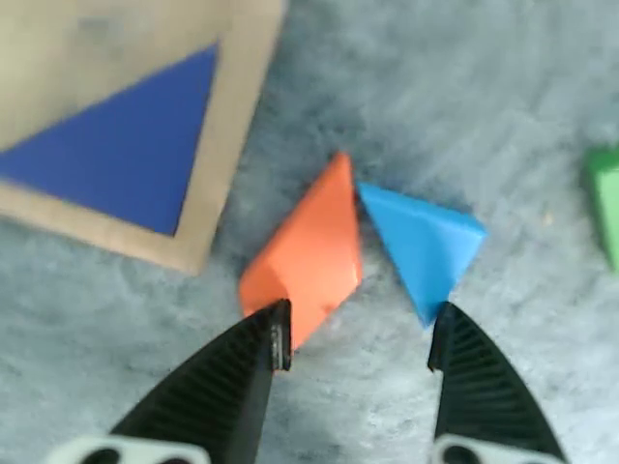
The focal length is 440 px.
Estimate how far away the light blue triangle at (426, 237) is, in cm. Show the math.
True size ≈ 2.3 cm
Edges: (389, 256), (470, 215)
Size in pixels = sqrt((470 - 389)^2 + (256 - 215)^2) = 91 px
Depth = focal length * true size / size in pixels = 440 * 2.3 / 91 = 11.1 cm
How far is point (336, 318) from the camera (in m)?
0.134
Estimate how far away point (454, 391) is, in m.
0.090
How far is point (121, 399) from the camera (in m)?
0.154
